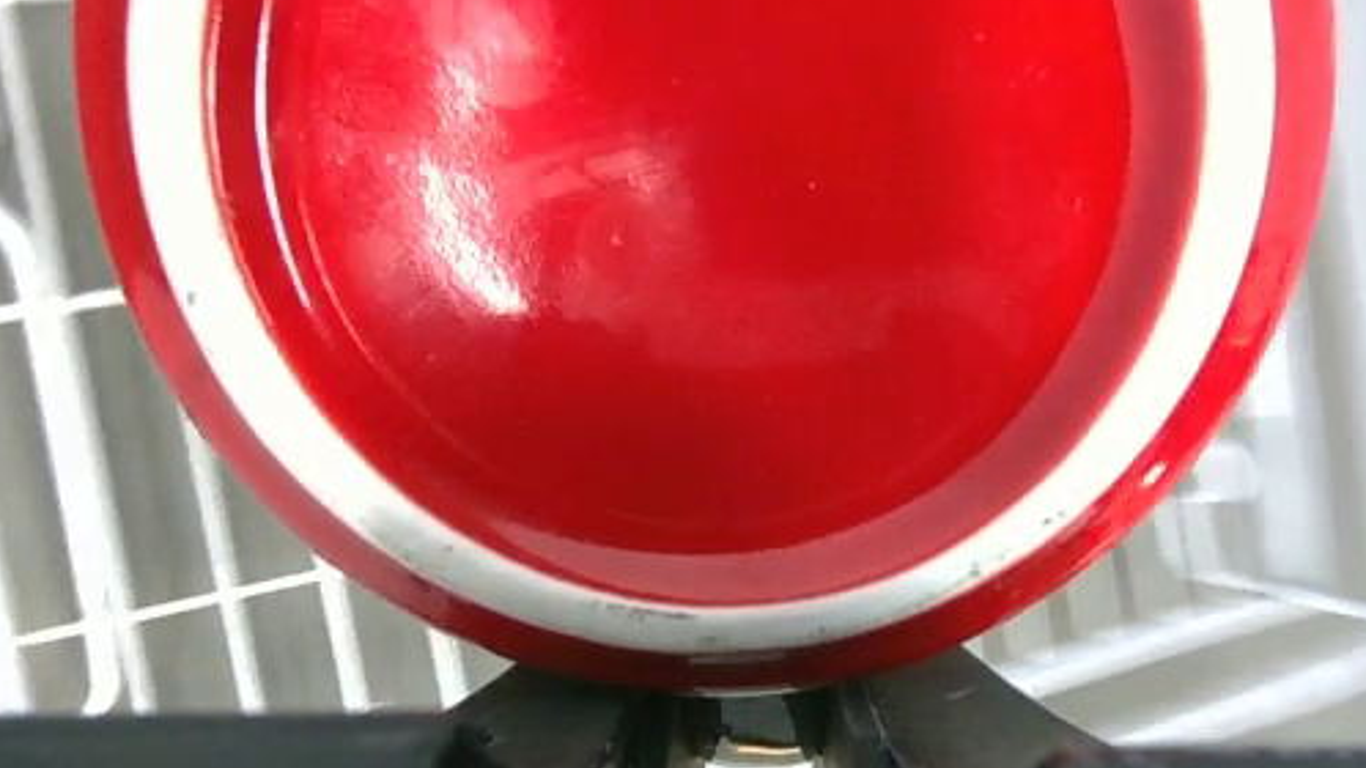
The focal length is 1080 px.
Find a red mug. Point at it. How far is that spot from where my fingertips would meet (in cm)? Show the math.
Where the fingertips would meet: pixel (758, 535), depth ~ 14.9 cm
Red mug: pixel (711, 201), depth ~ 8.3 cm
Ahead = object depth - fingertip depth = 8.3 - 14.9 = -6.6 cm
Right of the fingertips ~ -0.4 cm
Down from the fingertips ~ -3.4 cm
Total distance = sqrt(ahead**2 + right**2 + down**2) = sqrt((-6.6)**2 + (-0.4)**2 + (-3.4)**2) = 7.4 cm
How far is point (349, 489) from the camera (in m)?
0.08
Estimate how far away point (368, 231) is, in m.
0.08
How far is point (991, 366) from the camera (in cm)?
8.1
